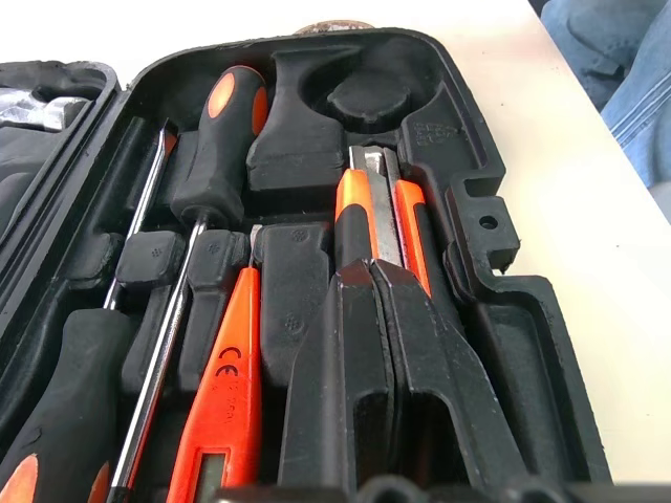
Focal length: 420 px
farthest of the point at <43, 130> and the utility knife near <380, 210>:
The point at <43, 130>.
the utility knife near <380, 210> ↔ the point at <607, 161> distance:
0.104 metres.
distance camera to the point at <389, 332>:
0.068 metres.
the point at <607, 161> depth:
0.165 metres.
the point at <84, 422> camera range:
0.097 metres.
